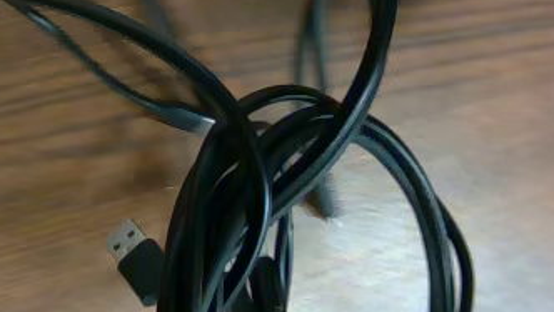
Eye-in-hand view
By how much does the camera's distance to the spot at pixel column 516, row 149 exceed its distance to the spot at pixel column 412, row 27 in cm?
Answer: 4.0 cm
Looking from the camera, how much further away is the spot at pixel column 289, row 75 than the spot at pixel column 14, row 177 in cm?
Answer: 4.9 cm
Guess how far the spot at pixel column 134, row 301 is from the lens. Give it in cm.
Answer: 19.6 cm
